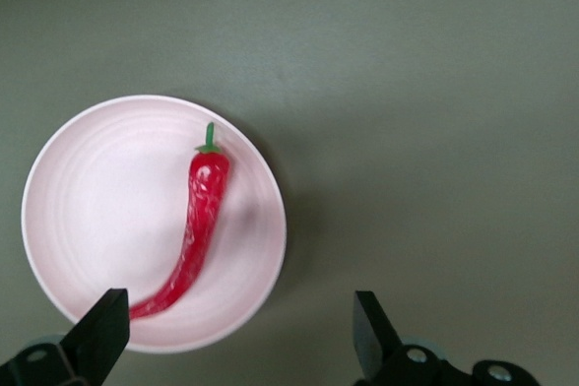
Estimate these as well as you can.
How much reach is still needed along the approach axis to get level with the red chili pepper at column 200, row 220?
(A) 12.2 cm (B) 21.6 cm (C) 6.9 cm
A
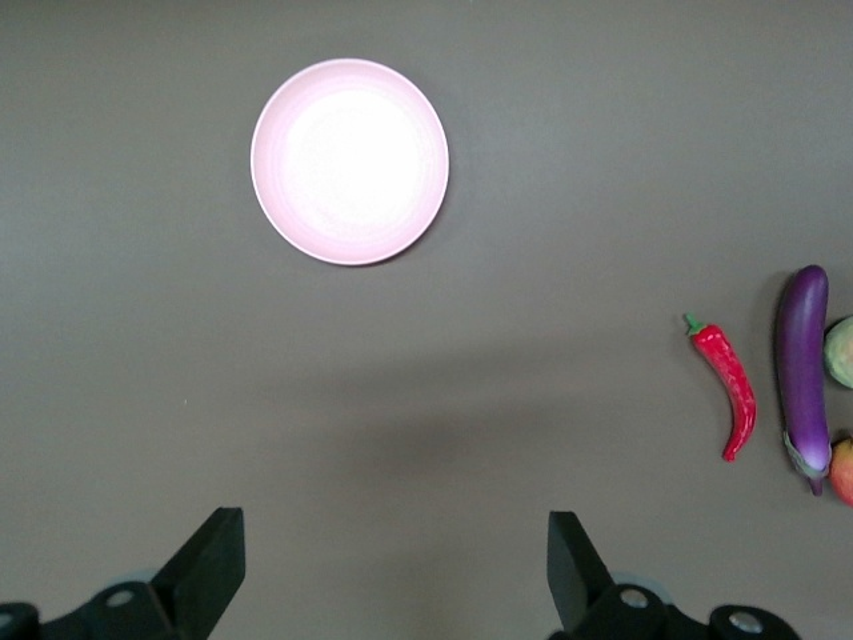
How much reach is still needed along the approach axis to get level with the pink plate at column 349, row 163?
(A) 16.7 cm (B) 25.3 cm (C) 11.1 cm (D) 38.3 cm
D
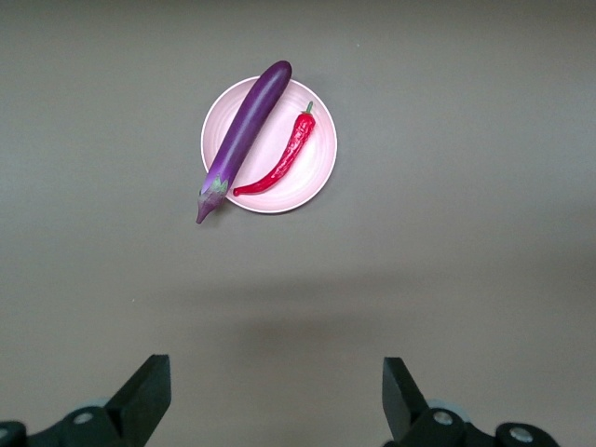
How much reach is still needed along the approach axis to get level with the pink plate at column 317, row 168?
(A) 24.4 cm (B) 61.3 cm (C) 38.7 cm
C
